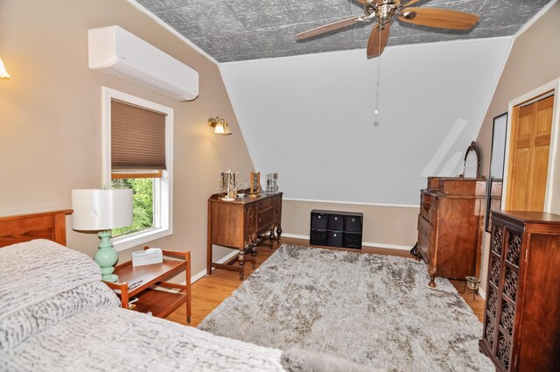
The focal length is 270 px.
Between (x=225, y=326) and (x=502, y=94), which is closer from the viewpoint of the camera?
(x=225, y=326)

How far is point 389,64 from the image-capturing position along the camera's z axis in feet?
10.2

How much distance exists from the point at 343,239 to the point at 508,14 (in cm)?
355

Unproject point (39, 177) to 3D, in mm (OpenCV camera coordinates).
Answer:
(-1537, -56, 1704)

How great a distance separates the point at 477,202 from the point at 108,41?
3.81 meters

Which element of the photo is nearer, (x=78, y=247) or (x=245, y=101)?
(x=78, y=247)

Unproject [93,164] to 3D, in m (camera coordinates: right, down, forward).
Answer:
(-1.42, -0.17, 2.03)

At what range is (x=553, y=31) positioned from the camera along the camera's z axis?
210cm

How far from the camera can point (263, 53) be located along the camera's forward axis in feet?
10.7

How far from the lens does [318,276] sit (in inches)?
134

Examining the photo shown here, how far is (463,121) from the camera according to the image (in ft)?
11.4

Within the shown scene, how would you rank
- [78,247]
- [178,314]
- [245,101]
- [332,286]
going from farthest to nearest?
[245,101] > [332,286] > [178,314] > [78,247]

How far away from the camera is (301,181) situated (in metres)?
4.94

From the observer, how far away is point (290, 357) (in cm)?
103

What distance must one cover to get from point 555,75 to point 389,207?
3016 mm

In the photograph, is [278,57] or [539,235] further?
[278,57]

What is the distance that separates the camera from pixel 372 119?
372 cm

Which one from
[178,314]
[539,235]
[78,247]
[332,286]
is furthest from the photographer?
[332,286]

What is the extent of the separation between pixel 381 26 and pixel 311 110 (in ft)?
7.05

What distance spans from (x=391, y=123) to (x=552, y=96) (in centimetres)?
173

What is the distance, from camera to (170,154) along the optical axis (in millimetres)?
2787

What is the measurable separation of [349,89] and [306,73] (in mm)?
590

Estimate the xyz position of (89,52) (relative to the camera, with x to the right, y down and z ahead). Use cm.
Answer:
(-139, -97, 194)
